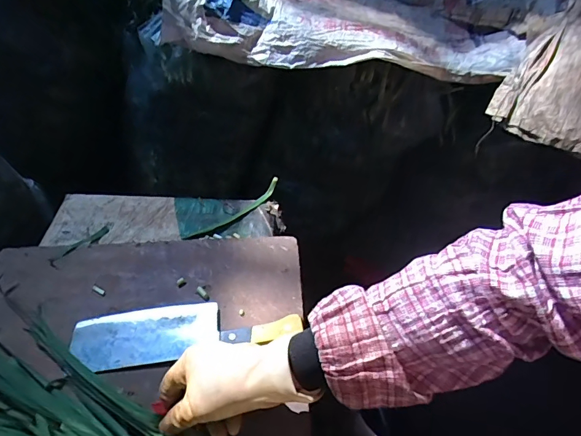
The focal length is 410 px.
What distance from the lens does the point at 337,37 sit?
67.2cm

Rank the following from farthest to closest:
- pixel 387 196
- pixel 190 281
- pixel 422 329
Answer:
pixel 387 196
pixel 190 281
pixel 422 329

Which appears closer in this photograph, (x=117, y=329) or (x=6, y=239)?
(x=117, y=329)

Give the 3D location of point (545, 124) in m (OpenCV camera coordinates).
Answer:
(0.381, -0.139, 0.607)

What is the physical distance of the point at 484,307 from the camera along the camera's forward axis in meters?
0.310

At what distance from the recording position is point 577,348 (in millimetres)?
276

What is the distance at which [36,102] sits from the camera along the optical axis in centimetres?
89.7

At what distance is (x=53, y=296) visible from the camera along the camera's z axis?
0.518 metres

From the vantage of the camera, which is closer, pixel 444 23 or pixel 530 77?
pixel 530 77

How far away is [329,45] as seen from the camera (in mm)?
668

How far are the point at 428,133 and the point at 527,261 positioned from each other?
1.830ft

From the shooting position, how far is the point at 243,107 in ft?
2.709

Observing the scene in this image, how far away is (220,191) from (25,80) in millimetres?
475

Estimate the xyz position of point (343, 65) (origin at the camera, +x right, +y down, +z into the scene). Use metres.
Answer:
(0.086, -0.250, 0.665)

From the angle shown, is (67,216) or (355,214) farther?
(355,214)

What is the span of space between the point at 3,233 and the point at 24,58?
387 mm

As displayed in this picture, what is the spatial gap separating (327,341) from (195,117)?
63.1 cm

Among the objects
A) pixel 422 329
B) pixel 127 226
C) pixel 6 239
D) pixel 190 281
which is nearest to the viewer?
pixel 422 329

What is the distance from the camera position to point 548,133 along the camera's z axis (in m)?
0.602

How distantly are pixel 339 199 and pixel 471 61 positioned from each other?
14.53 inches

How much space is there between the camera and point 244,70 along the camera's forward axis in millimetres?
759

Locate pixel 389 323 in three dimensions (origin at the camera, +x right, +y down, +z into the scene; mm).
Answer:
(81, 88, 335)

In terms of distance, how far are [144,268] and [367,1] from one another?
629 millimetres
